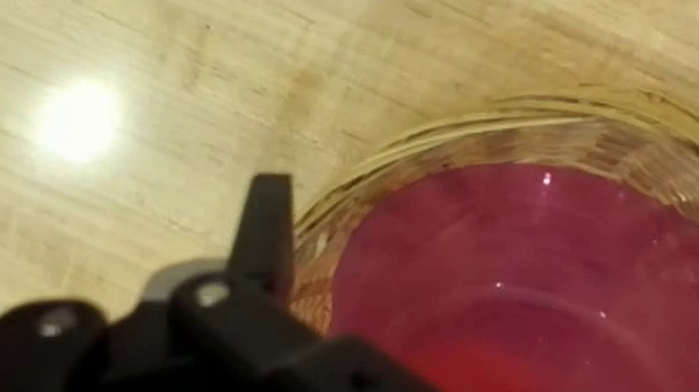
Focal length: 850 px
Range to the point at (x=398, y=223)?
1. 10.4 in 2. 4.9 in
1.
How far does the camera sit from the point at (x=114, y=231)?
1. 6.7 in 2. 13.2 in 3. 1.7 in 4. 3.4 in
2.
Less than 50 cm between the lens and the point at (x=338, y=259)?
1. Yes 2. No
1.
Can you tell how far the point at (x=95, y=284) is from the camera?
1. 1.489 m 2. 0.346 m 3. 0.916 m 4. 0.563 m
2.
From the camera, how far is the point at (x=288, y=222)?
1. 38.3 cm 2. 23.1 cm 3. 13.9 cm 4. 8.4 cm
3.
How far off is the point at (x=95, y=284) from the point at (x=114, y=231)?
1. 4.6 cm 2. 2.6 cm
2.
